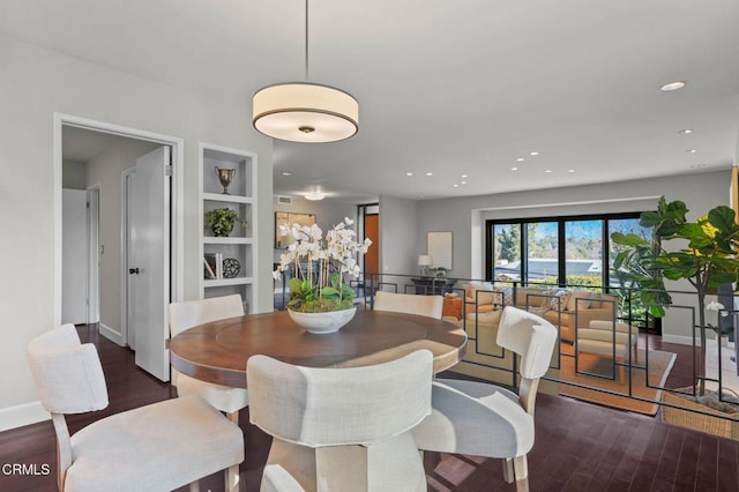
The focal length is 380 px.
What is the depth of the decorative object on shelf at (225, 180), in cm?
354.7
